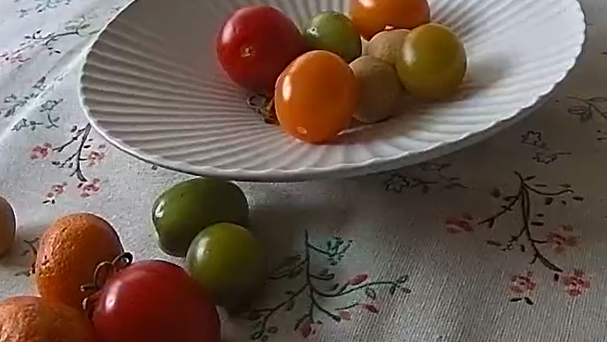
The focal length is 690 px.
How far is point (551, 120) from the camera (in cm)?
27.2
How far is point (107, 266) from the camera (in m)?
0.20
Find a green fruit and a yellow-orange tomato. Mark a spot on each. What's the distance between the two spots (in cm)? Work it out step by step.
Green fruit: pixel (203, 202), depth ≈ 22.5 cm
Yellow-orange tomato: pixel (315, 93), depth ≈ 23.7 cm
Offset across the image ≈ 5.3 cm
Depth offset = 23.7 - 22.5 = 1.2 cm
Total distance = √(offset across the image² + depth offset²) = √(5.3² + 1.2²) = 5.4 cm
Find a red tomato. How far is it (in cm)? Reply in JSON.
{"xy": [156, 319], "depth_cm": 18.2}
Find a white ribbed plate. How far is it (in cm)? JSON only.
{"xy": [156, 93], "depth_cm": 27.0}
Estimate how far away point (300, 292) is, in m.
0.22
